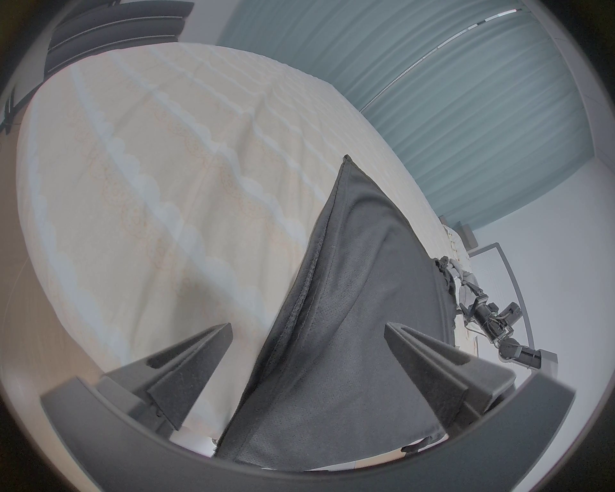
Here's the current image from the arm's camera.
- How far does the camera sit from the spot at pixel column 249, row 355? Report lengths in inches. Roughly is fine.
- It's about 4 in away.
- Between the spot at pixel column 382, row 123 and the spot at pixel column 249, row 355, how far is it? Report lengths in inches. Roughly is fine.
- They're about 65 in apart.
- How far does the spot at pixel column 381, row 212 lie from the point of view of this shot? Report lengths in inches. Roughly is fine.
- Its depth is about 11 in.
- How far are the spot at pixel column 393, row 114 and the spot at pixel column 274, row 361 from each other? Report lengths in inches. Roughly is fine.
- Best guess: 66 in.
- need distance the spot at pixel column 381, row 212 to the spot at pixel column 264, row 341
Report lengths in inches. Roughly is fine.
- Roughly 11 in in a straight line.
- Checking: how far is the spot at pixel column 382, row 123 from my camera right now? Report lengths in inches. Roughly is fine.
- About 45 in from the camera.
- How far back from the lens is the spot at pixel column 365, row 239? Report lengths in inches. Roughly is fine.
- Roughly 9 in from the viewpoint.
